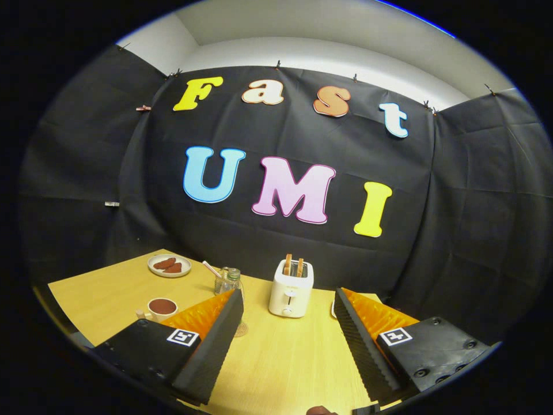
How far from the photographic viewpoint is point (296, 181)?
0.868 metres

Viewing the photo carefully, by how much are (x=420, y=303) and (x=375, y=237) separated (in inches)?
21.13

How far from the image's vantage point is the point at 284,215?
2.845ft

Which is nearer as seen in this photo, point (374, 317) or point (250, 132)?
point (374, 317)

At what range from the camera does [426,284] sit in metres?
0.679

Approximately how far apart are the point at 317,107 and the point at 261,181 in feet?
1.821

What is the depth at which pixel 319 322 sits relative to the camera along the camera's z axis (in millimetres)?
499

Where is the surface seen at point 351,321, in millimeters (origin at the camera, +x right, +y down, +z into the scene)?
(43, 76, 85)

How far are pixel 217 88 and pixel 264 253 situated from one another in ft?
3.815

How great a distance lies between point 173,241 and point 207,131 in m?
0.731

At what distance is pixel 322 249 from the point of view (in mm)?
850

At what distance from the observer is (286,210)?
86.7cm

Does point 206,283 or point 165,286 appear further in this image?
point 206,283

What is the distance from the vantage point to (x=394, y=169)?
32.22 inches

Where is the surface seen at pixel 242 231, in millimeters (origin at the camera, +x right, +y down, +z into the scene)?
(-162, 133, 885)

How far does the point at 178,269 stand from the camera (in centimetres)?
68.8

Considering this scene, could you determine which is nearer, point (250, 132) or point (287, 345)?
point (287, 345)
